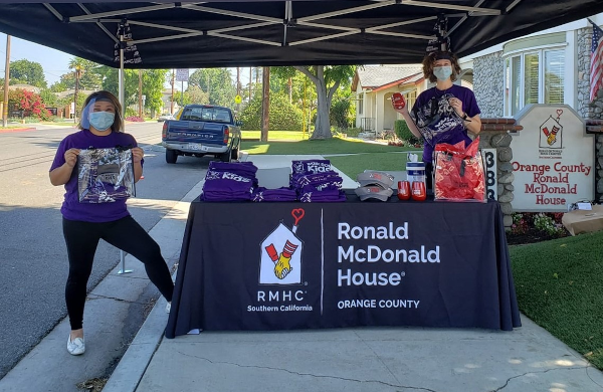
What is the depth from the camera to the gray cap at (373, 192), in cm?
467.2
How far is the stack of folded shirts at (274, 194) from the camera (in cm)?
463.3
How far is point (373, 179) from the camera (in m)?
4.78
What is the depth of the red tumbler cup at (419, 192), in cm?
469.5
